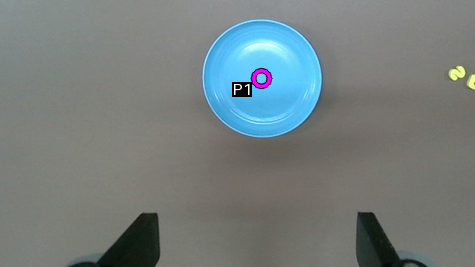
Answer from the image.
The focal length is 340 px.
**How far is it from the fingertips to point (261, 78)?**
Approximately 41.7 cm

